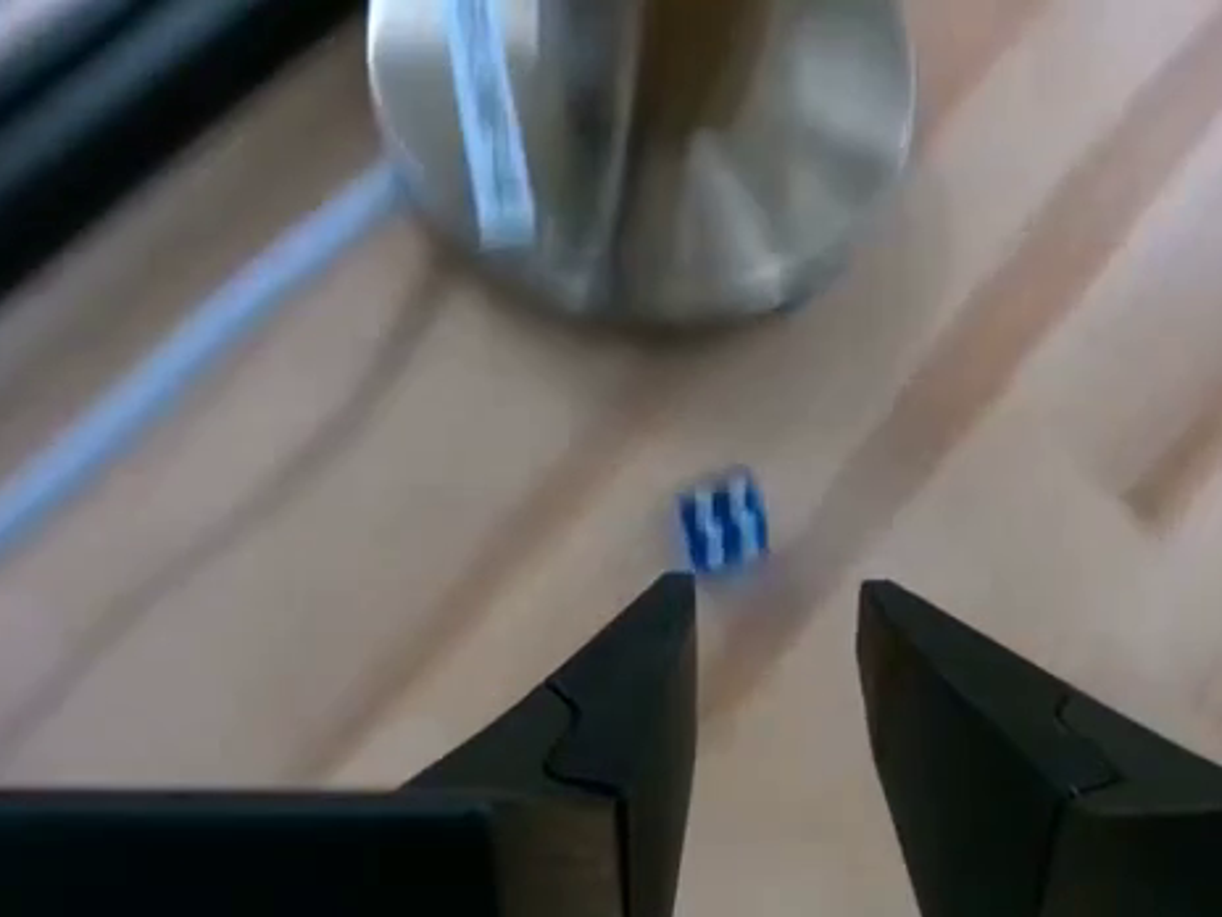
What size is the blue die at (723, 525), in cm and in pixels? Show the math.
Actual size ≈ 1.6 cm
Endpoints: (711, 478), (734, 567)
Size in pixels = √((734 - 711)² + (567 - 478)²) = 92 px
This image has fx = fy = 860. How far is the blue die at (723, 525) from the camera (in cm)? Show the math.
Depth = focal length × actual size / size in pixels = 860 × 1.6 / 92 = 15.0 cm
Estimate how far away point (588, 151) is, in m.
0.144
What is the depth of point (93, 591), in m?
0.140
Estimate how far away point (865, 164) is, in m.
0.156
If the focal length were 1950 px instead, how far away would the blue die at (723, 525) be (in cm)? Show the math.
Depth = focal length × actual size / size in pixels = 1950 × 1.6 / 92 = 33.9 cm
